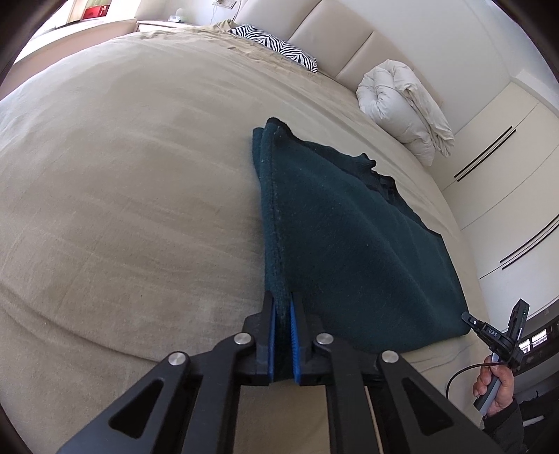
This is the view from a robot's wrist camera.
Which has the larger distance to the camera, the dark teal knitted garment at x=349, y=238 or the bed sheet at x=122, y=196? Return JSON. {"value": "dark teal knitted garment"}
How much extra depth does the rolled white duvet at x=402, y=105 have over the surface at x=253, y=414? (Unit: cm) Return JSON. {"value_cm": 81}
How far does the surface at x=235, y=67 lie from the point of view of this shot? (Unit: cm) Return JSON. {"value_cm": 39}
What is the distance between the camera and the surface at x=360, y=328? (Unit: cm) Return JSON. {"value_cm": 16}
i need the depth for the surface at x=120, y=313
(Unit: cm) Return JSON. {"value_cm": 9}
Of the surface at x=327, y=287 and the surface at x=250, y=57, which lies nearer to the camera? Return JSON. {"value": "surface at x=327, y=287"}
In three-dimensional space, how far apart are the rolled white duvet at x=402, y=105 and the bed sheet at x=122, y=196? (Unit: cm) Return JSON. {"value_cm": 136}
